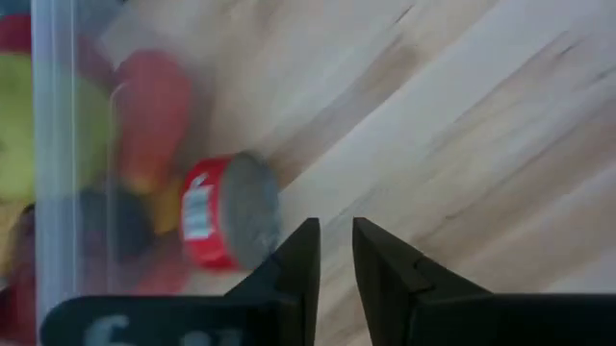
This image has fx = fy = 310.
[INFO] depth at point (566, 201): 21.4 cm
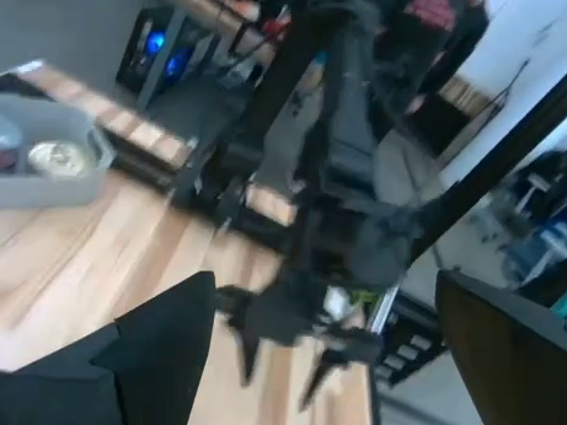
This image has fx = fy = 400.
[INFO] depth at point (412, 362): 85.9 cm
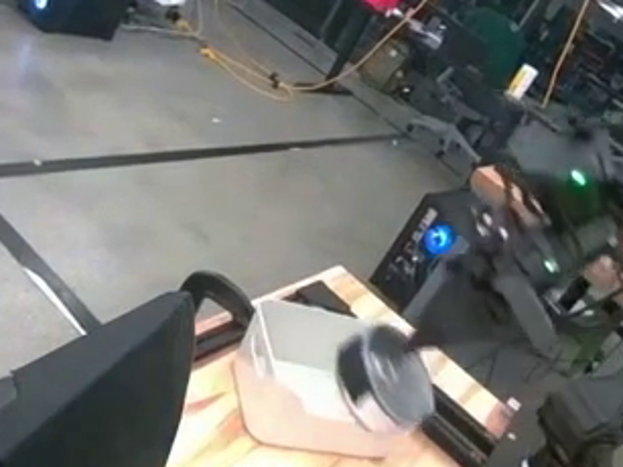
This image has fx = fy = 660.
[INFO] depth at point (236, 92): 416.4 cm
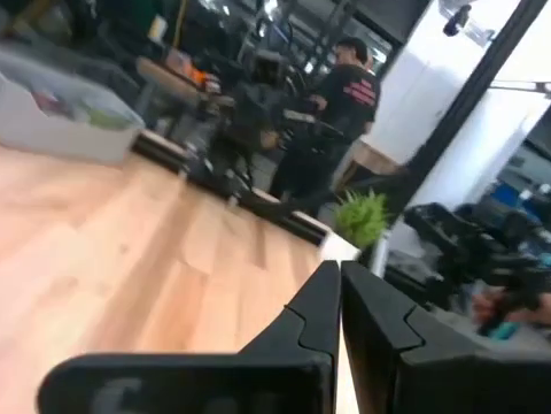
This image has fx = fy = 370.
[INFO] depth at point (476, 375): 3.6 cm
